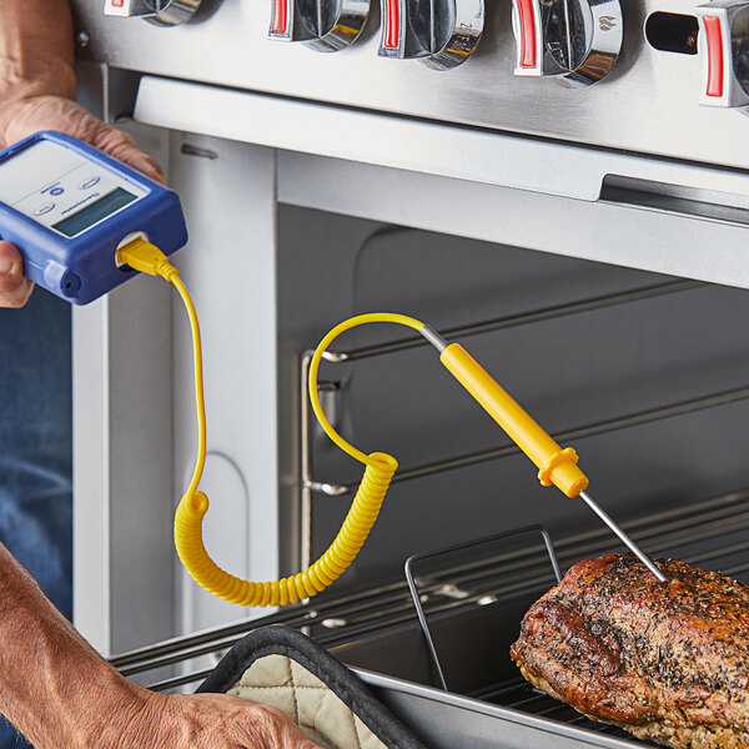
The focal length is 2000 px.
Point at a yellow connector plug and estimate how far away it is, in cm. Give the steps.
Location: (146, 259)
Opposite edges: (120, 247), (175, 272)
Apparent size = √((175 - 120)² + (272 - 247)²) = 60 px
Actual size ≈ 3.3 cm
Depth = focal length · actual size / apparent size = 2000 · 3.3 / 60 = 110.0 cm
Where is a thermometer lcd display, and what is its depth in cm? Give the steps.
Location: (95, 212)
Opposite edges: (59, 231), (131, 192)
Apparent size = √((131 - 59)² + (231 - 192)²) = 82 px
Actual size ≈ 4.4 cm
Depth = focal length · actual size / apparent size = 2000 · 4.4 / 82 = 107.3 cm
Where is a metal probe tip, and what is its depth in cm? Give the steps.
Location: (623, 537)
Opposite edges: (581, 492), (665, 581)
Apparent size = √((665 - 581)² + (581 - 492)²) = 122 px
Actual size ≈ 6.3 cm
Depth = focal length · actual size / apparent size = 2000 · 6.3 / 122 = 103.3 cm
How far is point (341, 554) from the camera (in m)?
1.132
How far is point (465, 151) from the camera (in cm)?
101.2
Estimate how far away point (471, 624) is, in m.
1.145
